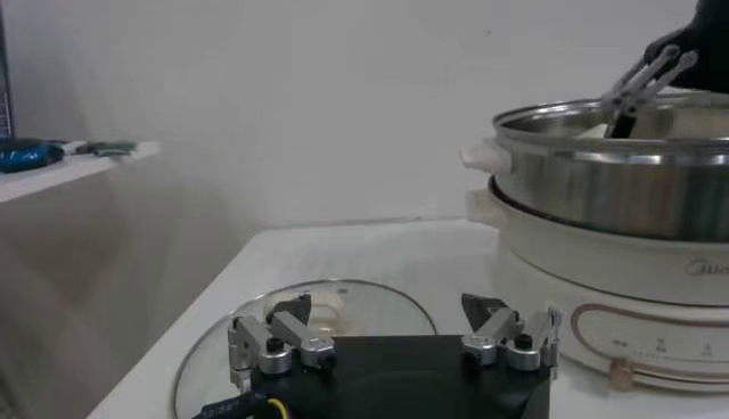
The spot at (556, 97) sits 0.636 meters from the camera.
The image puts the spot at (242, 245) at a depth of 0.809 meters.
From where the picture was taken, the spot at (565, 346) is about 0.343 meters away.
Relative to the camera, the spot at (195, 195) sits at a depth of 0.779 meters.
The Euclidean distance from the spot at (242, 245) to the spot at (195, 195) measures 0.142 meters.
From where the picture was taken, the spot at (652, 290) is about 0.283 meters away.
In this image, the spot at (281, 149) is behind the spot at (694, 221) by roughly 0.471 meters.
